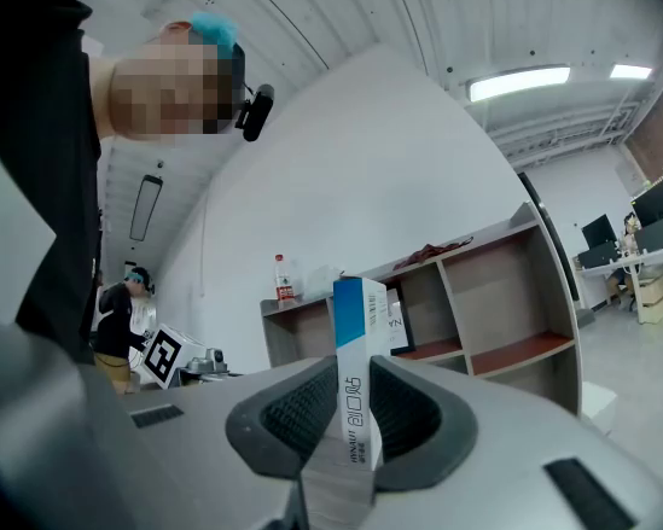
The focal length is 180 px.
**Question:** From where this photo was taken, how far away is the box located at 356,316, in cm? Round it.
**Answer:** 11 centimeters

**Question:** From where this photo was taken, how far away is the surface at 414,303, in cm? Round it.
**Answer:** 51 centimeters

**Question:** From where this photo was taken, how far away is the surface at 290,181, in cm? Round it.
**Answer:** 92 centimeters

